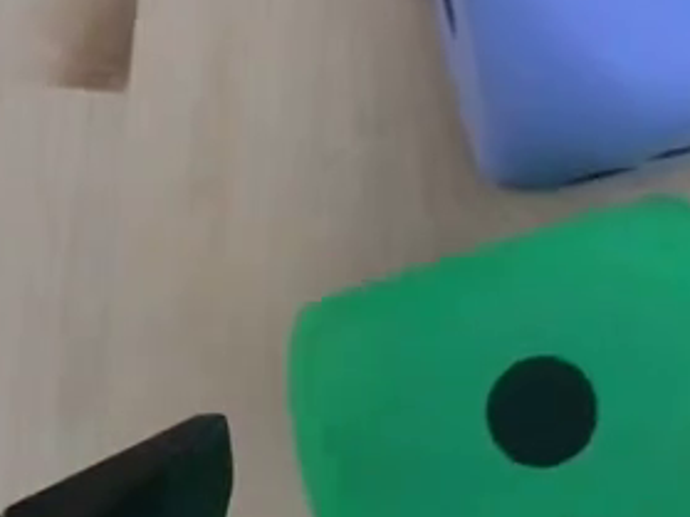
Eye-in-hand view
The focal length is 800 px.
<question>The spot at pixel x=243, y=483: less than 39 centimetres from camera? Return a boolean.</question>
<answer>True</answer>
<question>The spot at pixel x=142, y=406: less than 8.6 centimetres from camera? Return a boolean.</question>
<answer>False</answer>
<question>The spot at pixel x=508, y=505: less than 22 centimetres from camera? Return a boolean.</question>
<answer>True</answer>
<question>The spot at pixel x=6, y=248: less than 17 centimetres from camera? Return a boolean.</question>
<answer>False</answer>
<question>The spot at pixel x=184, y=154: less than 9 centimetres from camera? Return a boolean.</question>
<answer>False</answer>
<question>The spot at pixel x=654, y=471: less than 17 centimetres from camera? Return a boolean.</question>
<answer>True</answer>
